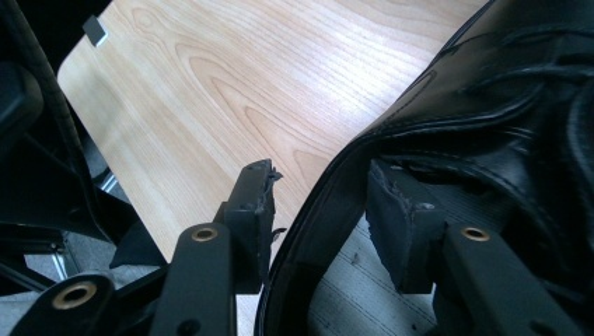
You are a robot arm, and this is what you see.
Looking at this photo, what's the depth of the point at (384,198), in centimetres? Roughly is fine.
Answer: 9 cm
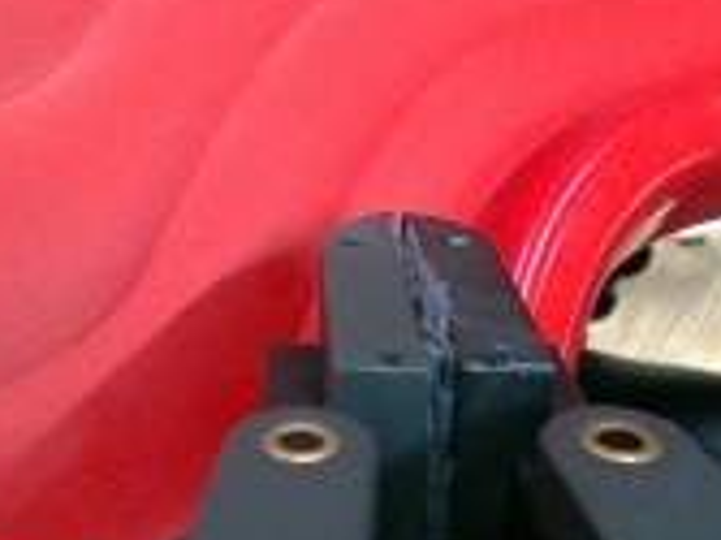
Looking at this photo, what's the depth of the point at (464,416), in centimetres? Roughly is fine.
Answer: 8 cm
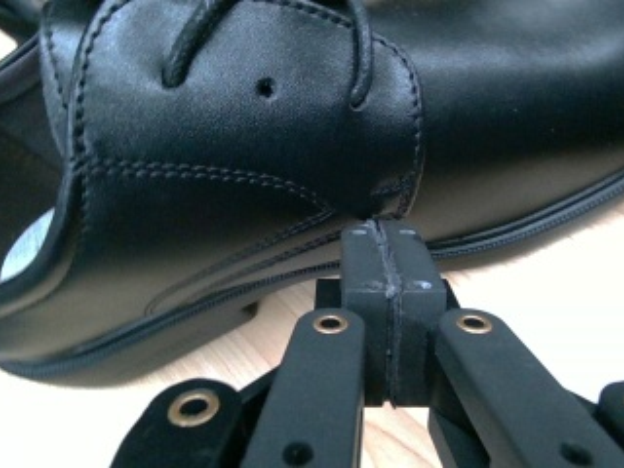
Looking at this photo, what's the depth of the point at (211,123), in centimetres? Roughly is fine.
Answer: 8 cm
